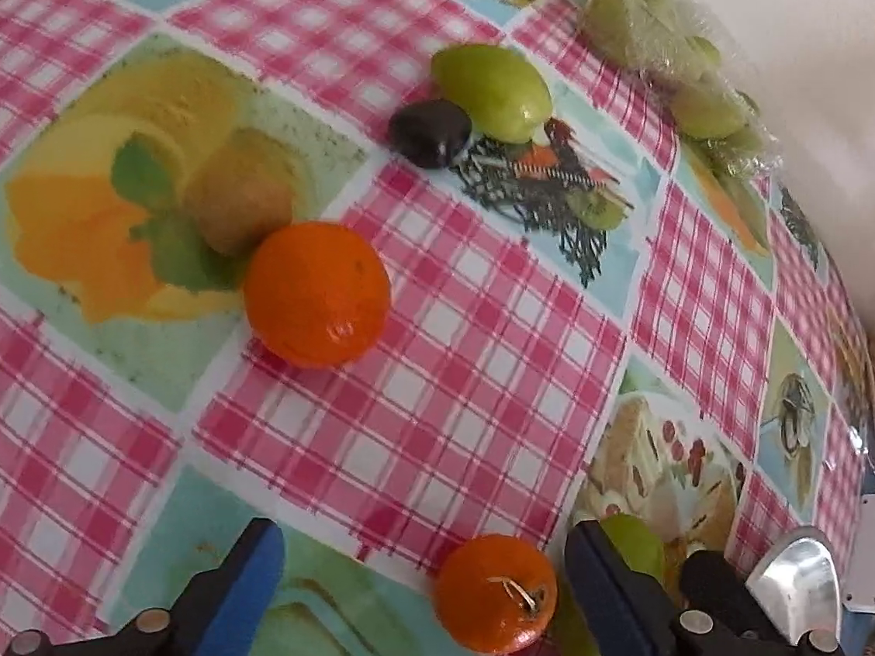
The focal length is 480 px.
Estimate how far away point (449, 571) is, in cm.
13.2
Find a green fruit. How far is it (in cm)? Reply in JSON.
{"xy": [492, 84], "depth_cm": 15.5}
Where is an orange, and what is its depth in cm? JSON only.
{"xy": [316, 286], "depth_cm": 11.3}
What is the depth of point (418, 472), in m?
0.150
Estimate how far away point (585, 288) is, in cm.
19.1
